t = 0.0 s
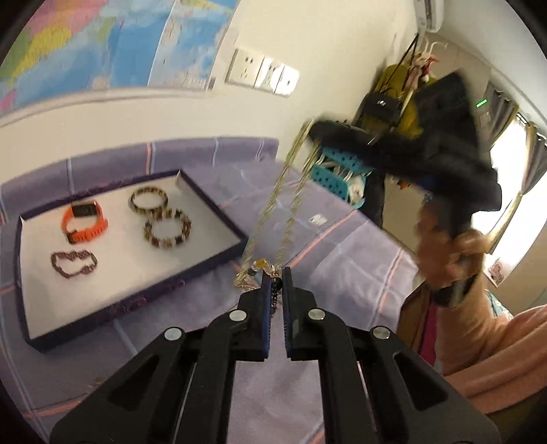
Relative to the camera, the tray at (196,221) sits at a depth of 290 mm.
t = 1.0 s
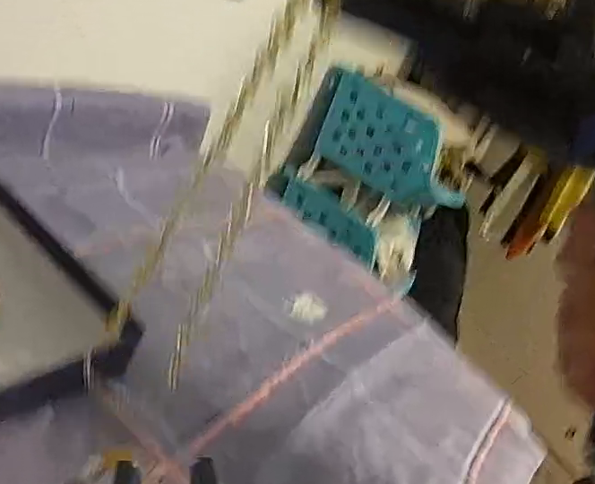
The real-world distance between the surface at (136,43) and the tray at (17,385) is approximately 440 mm.
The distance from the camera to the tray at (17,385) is 195 mm.
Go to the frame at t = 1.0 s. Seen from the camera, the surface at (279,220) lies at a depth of 562 mm.
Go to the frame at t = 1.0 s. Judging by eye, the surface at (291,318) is 416 mm from the camera.
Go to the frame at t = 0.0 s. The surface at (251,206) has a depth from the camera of 368 mm.
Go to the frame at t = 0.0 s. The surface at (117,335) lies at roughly 133 mm from the camera.
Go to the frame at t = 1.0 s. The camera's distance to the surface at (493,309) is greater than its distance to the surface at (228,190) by 1522 mm.
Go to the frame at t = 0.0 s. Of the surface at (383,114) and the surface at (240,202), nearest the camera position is the surface at (240,202).
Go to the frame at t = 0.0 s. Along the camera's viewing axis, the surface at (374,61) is 794 mm out.
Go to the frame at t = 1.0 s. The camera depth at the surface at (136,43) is 539 mm.
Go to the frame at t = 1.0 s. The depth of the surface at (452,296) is 1313 mm.
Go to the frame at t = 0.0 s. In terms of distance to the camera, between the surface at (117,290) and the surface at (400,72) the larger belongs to the surface at (400,72).
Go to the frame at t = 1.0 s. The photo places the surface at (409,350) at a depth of 478 mm.
